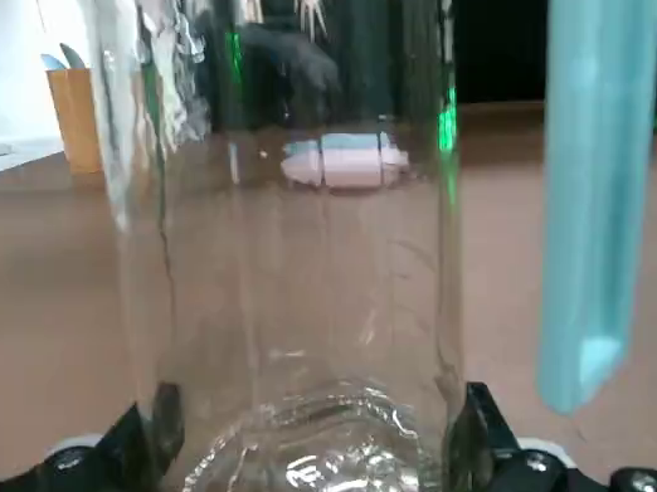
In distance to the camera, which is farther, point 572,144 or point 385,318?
point 385,318

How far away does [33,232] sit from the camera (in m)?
0.41

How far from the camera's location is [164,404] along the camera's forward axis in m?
0.13

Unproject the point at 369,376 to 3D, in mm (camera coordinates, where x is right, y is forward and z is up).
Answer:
(11, 135, -36)

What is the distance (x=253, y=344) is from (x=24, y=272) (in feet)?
0.87

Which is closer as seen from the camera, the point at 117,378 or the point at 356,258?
the point at 356,258

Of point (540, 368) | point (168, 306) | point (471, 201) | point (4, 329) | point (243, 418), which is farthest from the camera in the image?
point (471, 201)

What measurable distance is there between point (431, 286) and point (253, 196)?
0.07 metres

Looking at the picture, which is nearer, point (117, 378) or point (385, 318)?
point (385, 318)

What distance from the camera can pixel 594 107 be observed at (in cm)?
7.9

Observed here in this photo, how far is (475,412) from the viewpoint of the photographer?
12.0 centimetres

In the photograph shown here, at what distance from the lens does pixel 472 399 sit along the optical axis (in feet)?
0.41

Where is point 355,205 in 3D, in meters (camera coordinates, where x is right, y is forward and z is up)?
(0.009, 0.162, 0.013)

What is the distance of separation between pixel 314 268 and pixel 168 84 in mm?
66

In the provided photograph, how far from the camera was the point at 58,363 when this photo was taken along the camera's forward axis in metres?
0.22

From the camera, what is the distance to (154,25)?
0.13m

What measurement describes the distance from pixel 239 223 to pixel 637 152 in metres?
0.10

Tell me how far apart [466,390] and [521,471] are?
3.8 cm

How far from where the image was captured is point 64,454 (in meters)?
0.10

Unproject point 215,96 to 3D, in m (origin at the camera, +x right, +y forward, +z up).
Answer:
(-0.032, 0.139, 0.043)

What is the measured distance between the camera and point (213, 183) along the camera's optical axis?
14.3 centimetres

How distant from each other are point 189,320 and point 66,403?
0.300 ft

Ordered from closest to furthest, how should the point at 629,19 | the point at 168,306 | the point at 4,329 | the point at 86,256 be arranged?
the point at 629,19 < the point at 168,306 < the point at 4,329 < the point at 86,256
